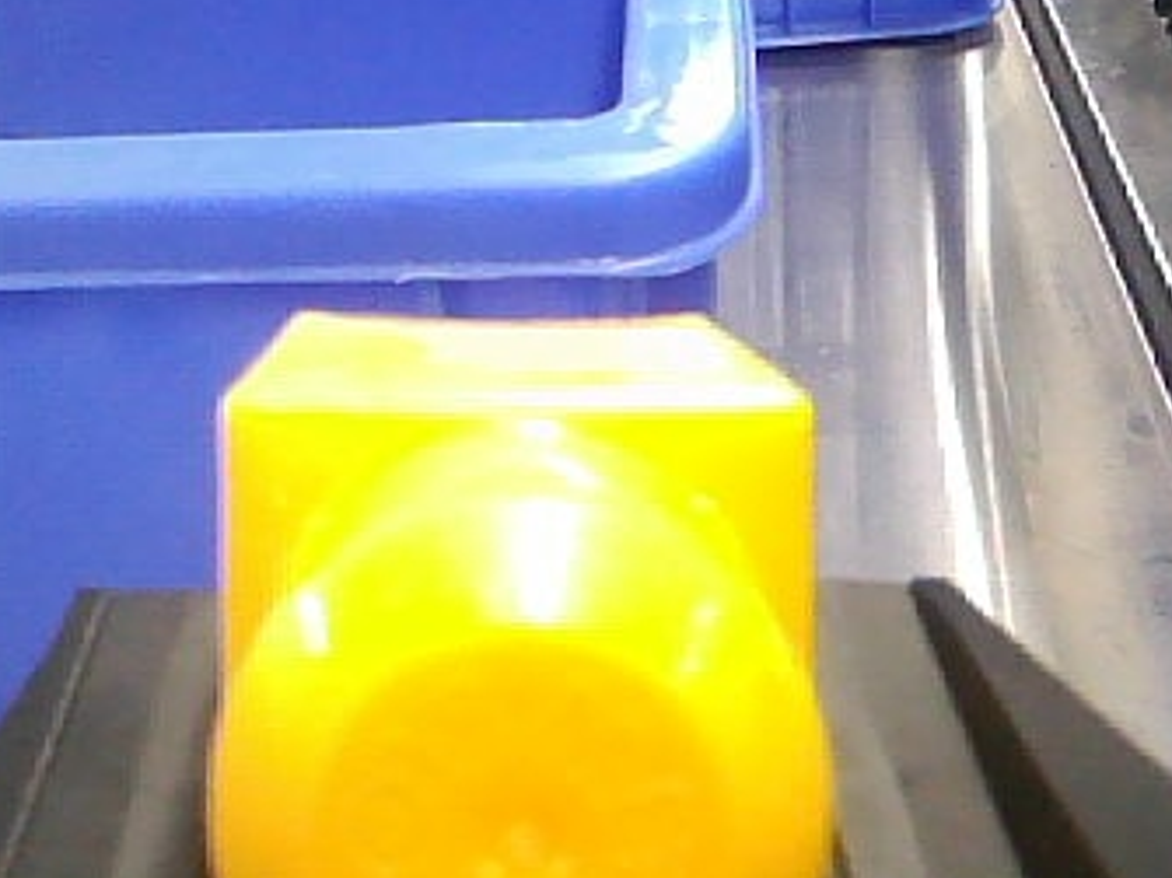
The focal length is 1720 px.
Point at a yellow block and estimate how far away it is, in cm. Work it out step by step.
Pixel: (523, 795)
Edges: (222, 731), (820, 731)
Size in the image = 820 - 222 = 598 px
Real size ~ 2.7 cm
Depth = focal length * real size / size in the image = 1720 * 2.7 / 598 = 7.8 cm
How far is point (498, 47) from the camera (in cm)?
57.0
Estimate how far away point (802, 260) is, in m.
0.515
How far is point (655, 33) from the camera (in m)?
0.244
